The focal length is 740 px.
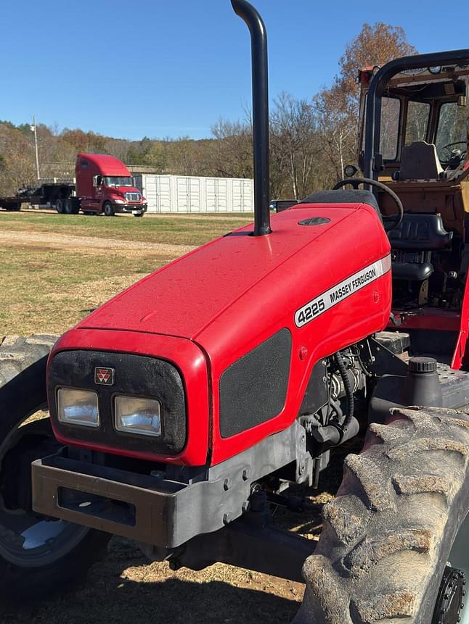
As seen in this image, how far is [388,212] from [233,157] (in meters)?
59.3

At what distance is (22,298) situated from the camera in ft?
35.4

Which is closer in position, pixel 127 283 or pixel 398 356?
pixel 398 356

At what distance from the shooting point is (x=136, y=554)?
363 centimetres

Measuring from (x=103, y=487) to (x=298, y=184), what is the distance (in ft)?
154

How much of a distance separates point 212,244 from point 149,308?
69 centimetres

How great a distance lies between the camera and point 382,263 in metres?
3.07

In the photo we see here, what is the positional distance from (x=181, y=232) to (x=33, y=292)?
51.5 feet

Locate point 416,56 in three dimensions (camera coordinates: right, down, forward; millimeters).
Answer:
(1010, -1420, 4032)

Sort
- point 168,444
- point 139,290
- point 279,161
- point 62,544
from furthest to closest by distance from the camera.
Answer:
point 279,161
point 62,544
point 139,290
point 168,444

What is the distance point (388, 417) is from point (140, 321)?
3.28ft

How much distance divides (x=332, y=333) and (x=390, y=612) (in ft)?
3.66

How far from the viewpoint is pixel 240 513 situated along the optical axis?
89.7 inches

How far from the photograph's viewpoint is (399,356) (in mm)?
3316

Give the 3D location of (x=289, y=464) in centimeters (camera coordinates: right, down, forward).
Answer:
(19, 53, 257)

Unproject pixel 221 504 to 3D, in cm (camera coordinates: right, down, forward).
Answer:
(-4, 56, 218)

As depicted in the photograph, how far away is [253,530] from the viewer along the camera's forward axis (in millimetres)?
2445

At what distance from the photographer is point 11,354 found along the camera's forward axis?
304 cm

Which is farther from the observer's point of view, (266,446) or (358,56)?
(358,56)

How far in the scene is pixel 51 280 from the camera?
510 inches

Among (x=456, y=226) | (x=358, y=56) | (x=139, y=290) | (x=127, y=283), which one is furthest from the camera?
(x=358, y=56)

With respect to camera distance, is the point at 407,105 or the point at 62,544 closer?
the point at 62,544

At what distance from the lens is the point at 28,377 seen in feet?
9.72
